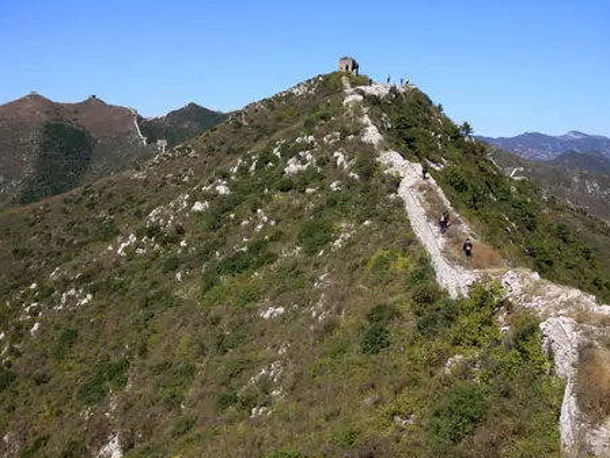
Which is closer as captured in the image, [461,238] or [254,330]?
[461,238]

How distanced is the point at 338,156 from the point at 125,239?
25.5 metres

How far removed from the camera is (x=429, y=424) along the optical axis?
16.2 m

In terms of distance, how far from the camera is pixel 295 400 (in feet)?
72.9

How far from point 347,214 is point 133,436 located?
19275 mm

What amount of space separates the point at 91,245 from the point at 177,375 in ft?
106

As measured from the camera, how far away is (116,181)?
76510mm

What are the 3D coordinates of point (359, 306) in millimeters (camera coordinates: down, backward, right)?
(3941, -25232, 2786)

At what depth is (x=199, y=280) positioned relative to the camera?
39560 millimetres

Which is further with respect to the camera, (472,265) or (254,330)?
(254,330)

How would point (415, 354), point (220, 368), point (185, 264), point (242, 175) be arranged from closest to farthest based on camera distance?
point (415, 354)
point (220, 368)
point (185, 264)
point (242, 175)

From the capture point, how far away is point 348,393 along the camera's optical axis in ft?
66.8

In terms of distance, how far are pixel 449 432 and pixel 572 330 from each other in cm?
489

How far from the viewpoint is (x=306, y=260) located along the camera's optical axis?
32866mm

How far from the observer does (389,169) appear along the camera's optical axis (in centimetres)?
3611

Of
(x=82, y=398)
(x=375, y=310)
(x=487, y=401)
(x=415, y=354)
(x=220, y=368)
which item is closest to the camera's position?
(x=487, y=401)

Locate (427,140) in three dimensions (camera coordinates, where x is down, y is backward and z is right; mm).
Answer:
(-8692, -47814, 12006)

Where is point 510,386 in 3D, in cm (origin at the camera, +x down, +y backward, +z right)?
(495, -1558, 646)

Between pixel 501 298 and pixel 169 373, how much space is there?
856 inches

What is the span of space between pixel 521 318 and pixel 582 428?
17.5ft

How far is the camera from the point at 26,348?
4360cm

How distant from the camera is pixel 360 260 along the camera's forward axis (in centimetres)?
2860

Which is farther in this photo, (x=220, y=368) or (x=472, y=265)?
(x=220, y=368)
